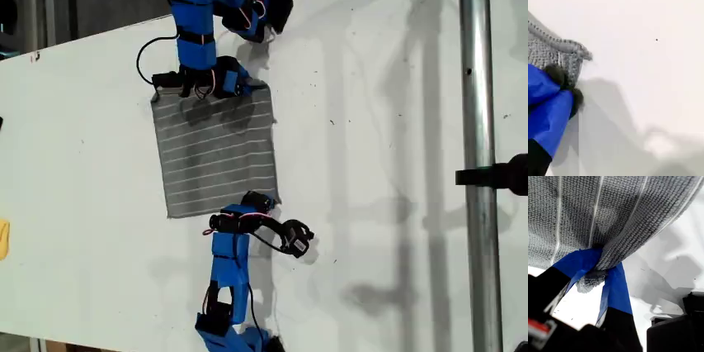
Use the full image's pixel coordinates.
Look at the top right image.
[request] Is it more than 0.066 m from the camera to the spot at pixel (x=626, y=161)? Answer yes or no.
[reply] yes
